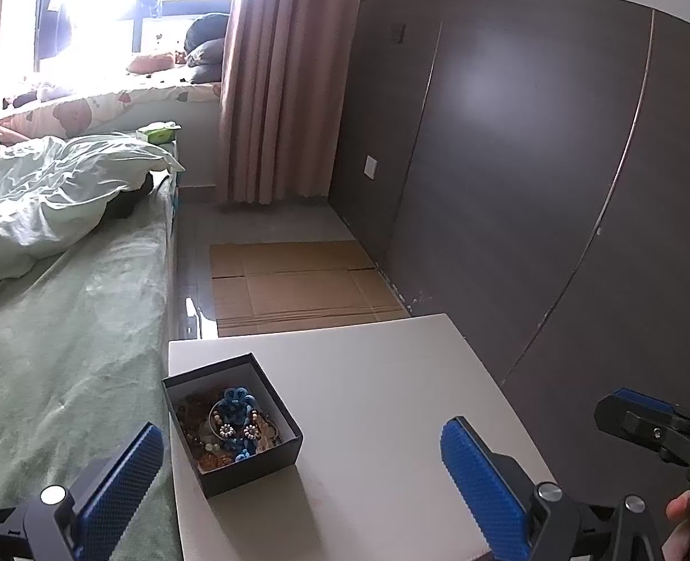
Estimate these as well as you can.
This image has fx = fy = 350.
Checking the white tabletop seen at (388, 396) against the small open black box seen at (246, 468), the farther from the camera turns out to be the white tabletop.
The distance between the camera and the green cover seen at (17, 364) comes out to 32 cm.
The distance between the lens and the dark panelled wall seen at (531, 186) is 78 cm.
